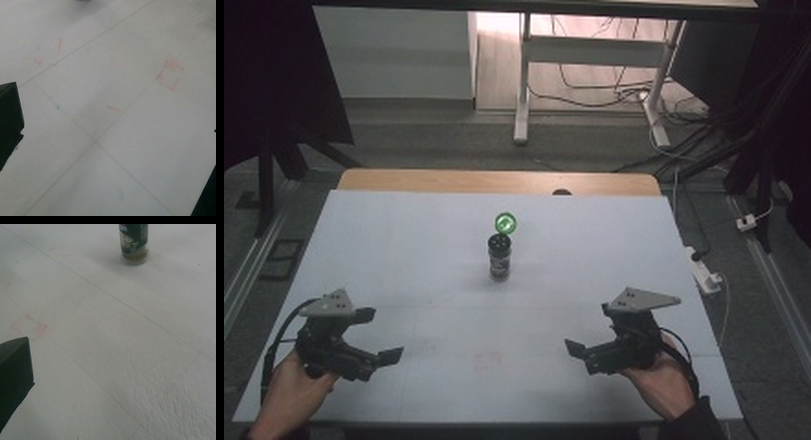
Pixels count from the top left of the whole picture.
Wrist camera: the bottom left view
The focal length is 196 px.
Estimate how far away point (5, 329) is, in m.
0.246
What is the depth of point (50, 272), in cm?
29.6
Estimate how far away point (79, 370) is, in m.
0.204
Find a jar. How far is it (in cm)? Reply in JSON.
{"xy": [134, 242], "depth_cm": 25.0}
